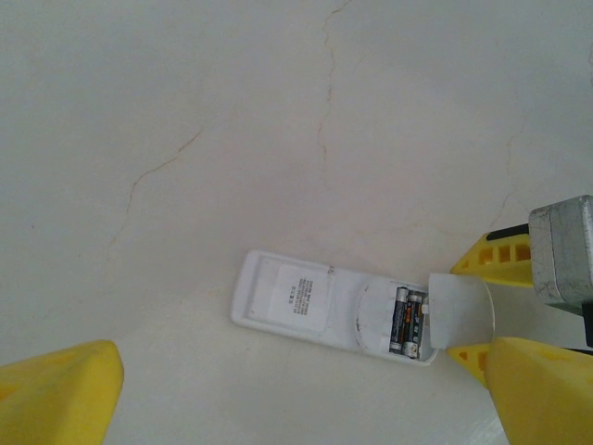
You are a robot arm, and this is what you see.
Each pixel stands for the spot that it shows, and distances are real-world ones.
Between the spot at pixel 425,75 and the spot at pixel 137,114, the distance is 26.4 cm.
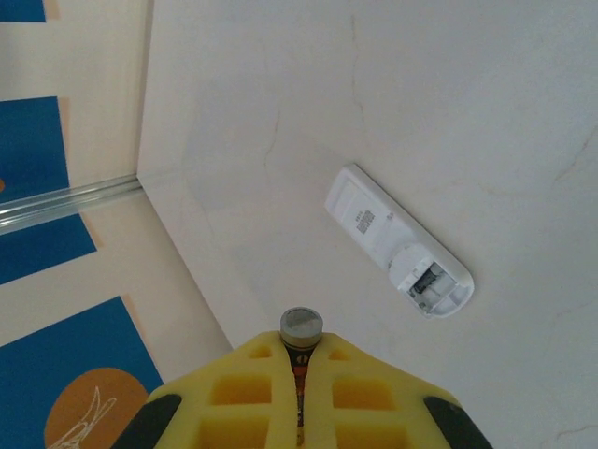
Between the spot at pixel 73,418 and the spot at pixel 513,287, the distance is 69.1 cm.
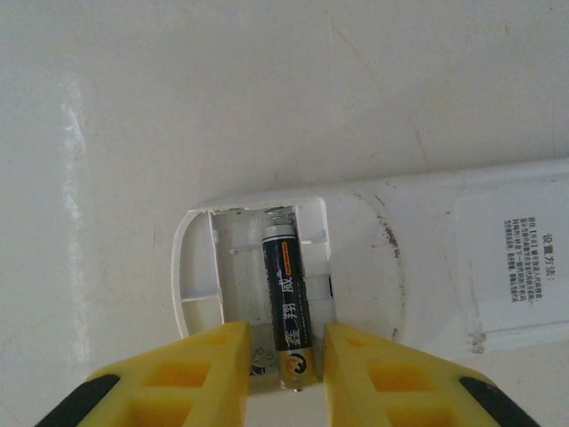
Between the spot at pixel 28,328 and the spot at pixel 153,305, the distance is 3.8 cm.
